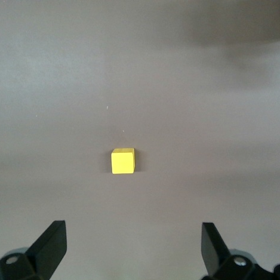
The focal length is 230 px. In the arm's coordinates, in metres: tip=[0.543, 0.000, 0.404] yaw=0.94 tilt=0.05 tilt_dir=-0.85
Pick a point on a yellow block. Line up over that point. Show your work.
Yellow block: pixel (123, 161)
Where the gripper would land: (147, 140)
Gap right in the image ≈ -0.054 m
Gap up in the image ≈ -0.040 m
Image right, in the arm's axes = (cos(yaw), sin(yaw)) = (cos(0.94), sin(0.94)) = (0.590, 0.808)
Image up, in the arm's axes = (-sin(yaw), cos(yaw)) = (-0.808, 0.590)
Move = gap right × image right + gap up × image up = -0.054 × (0.590, 0.808) + (-0.040) × (-0.808, 0.590) = (0.000, -0.067) m
Goal = tip + move = (0.543, 0.000) + (0.000, -0.067) = (0.543, -0.067) m
Length of the move = √(0.000² + (-0.067)²) = 0.067 m
Lined up before the move (within 0.02 m)? 0.067 ≥ 0.02, so no
